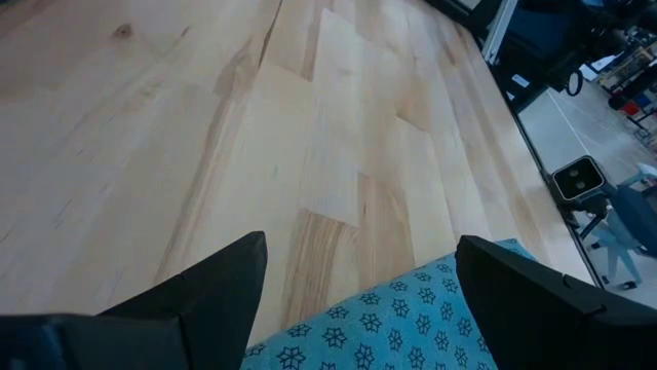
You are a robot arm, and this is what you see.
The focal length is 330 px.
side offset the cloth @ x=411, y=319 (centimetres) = right: 2.9
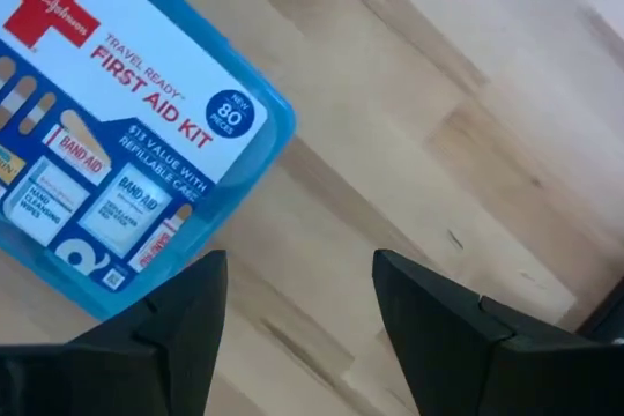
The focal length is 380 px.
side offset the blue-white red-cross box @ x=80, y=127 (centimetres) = left: 9.3
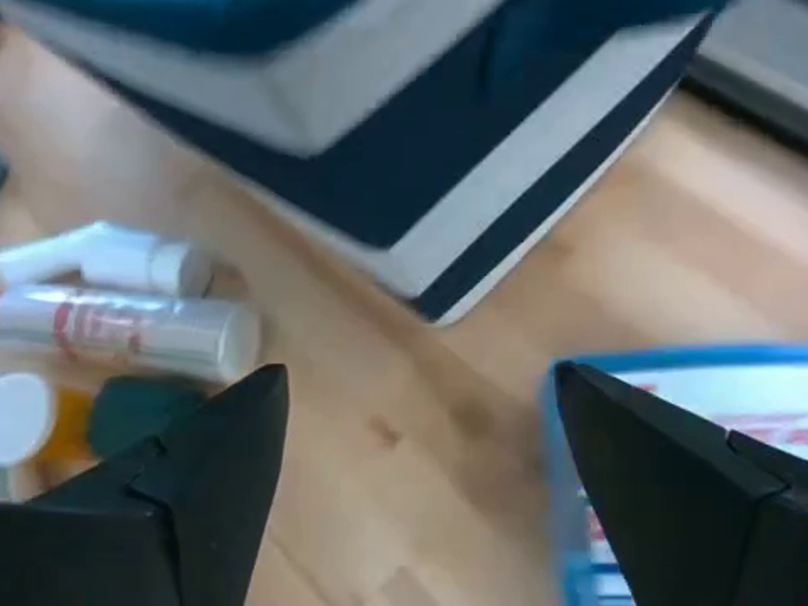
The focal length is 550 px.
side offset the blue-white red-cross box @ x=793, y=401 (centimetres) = right: 16.3
